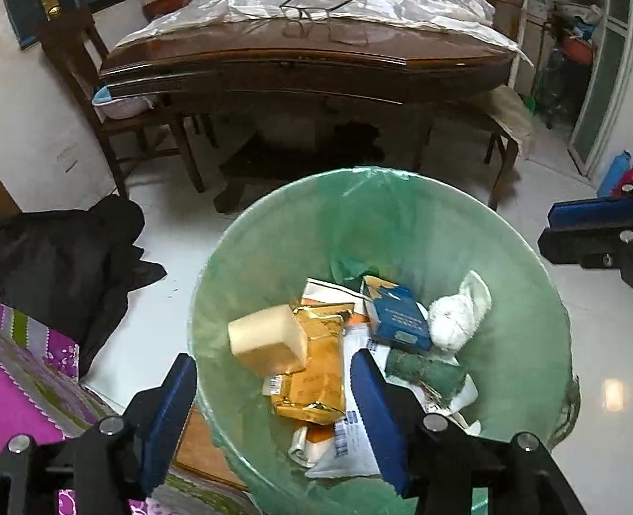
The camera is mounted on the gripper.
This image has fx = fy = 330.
(1) From this vantage point, how far off is the white rag located at [456, 315]? In centimetres, please.
Solution: around 25.4 cm
(2) how far away is the bin located at [537, 296] from the camera in this shot
In centimetres, please.
Solution: around 20.1 cm
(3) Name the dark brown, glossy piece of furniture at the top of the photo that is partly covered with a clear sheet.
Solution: A wooden table.
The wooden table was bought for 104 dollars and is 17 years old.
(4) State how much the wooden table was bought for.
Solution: The wooden table was bought for 104 dollars.
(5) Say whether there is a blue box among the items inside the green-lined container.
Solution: Yes, there is a blue box among the items in the container.
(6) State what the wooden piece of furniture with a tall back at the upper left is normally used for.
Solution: It is normally used for sitting on.
